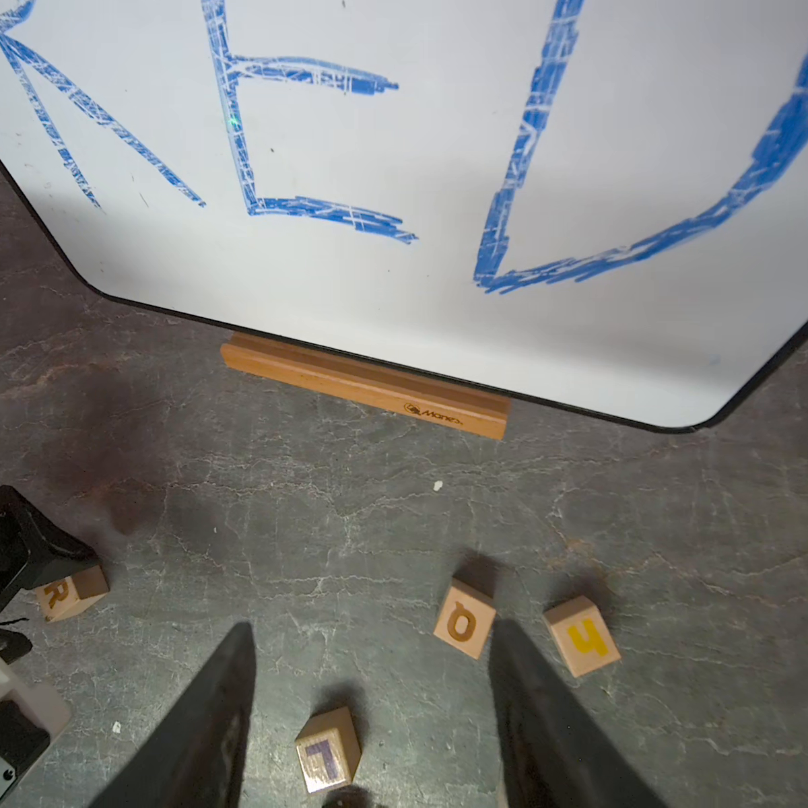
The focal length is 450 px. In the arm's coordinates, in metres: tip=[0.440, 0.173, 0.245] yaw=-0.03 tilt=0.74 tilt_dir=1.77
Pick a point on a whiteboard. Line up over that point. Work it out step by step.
Whiteboard: at (558, 200)
Spot straight below the gripper: (438, 562)
Offset right in the image ≈ 0.061 m
Offset up in the image ≈ 0.139 m
Image right, in the arm's axes = (cos(yaw), sin(yaw)) = (cos(-0.03), sin(-0.03)) = (1.000, -0.030)
Image up, in the arm's axes = (-sin(yaw), cos(yaw)) = (0.030, 1.000)
Move = offset right * image right + offset up * image up = 0.061 * (1.000, -0.030) + 0.139 * (0.030, 1.000) = (0.065, 0.137) m
Goal = tip + move = (0.440, 0.173) + (0.065, 0.137) = (0.505, 0.310) m
Distance to move = sqrt(0.065^2 + 0.137^2) = 0.152 m
Lined up before the move (within 0.02 m)? 0.152 >= 0.02, so no
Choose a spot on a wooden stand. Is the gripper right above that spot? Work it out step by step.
Wooden stand: at (441, 402)
Spot straight below the gripper: (438, 562)
Offset right in the image ≈ 0.008 m
Offset up in the image ≈ 0.090 m
Image right, in the arm's axes = (cos(yaw), sin(yaw)) = (cos(-0.03), sin(-0.03)) = (1.000, -0.030)
Image up, in the arm's axes = (-sin(yaw), cos(yaw)) = (0.030, 1.000)
Move = offset right * image right + offset up * image up = 0.008 * (1.000, -0.030) + 0.090 * (0.030, 1.000) = (0.011, 0.090) m
Goal = tip + move = (0.440, 0.173) + (0.011, 0.090) = (0.451, 0.263) m
Distance to move = sqrt(0.011^2 + 0.090^2) = 0.091 m
Lined up (within 0.02 m)? 0.091 >= 0.02, so no
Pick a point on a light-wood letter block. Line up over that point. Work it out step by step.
Light-wood letter block: at (576, 624)
Spot straight below the gripper: (438, 562)
Offset right in the image ≈ 0.081 m
Offset up in the image ≈ -0.029 m
Image right, in the arm's axes = (cos(yaw), sin(yaw)) = (cos(-0.03), sin(-0.03)) = (1.000, -0.030)
Image up, in the arm's axes = (-sin(yaw), cos(yaw)) = (0.030, 1.000)
Move = offset right * image right + offset up * image up = 0.081 * (1.000, -0.030) + (-0.029) * (0.030, 1.000) = (0.080, -0.031) m
Goal = tip + move = (0.440, 0.173) + (0.080, -0.031) = (0.520, 0.142) m
Distance to move = sqrt(0.080^2 + (-0.031)^2) = 0.086 m
Lined up before the move (within 0.02 m)? 0.086 >= 0.02, so no
